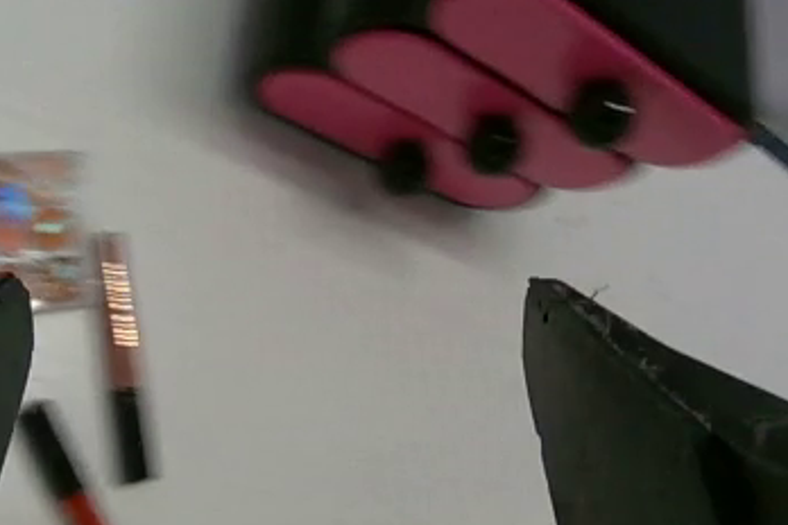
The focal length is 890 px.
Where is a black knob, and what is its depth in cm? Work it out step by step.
Location: (601, 118)
Opposite edges: (587, 143), (617, 82)
Size in pixels = √((617 − 587)² + (143 − 82)²) = 68 px
Real size ≈ 2.8 cm
Depth = focal length × real size / size in pixels = 890 × 2.8 / 68 = 36.6 cm
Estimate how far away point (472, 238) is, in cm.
53.9
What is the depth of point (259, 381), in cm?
41.9
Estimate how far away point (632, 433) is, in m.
0.098
